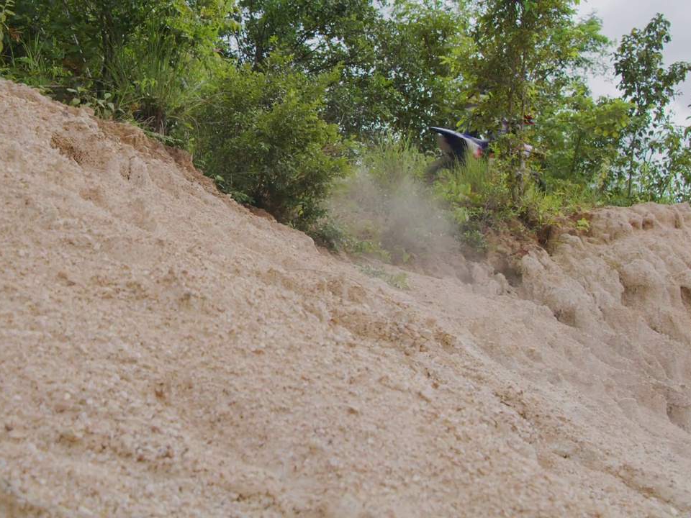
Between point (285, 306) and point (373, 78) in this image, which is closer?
point (285, 306)

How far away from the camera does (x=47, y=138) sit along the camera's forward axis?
12.9 feet

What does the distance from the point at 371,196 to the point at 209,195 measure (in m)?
2.24

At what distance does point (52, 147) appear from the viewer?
3.93 meters

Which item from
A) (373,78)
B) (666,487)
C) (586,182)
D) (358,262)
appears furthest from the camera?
(373,78)

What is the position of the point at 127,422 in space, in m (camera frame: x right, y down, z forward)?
(-0.70, 0.53, 2.32)

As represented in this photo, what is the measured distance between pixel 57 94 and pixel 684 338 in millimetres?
4975

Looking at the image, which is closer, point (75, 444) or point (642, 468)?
point (75, 444)

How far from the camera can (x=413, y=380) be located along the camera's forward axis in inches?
121

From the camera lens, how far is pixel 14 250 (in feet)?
9.58

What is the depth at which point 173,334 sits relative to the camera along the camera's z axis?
111 inches

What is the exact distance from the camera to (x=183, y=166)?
4806 millimetres

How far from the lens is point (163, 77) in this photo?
5.16 metres

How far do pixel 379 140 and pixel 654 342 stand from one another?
3666 mm

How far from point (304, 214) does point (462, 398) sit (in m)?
2.71

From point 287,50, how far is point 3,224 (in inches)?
270

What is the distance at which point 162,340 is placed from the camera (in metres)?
2.76

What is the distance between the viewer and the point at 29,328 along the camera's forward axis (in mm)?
2534

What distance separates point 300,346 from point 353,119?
687 cm

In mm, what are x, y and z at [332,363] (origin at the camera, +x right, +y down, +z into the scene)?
(-51, 437, 2972)

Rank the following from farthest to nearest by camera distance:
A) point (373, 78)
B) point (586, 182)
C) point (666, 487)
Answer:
point (373, 78) → point (586, 182) → point (666, 487)

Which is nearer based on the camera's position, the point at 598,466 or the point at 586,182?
the point at 598,466

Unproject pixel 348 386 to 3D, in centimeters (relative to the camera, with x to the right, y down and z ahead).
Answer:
(1, 51, 285)
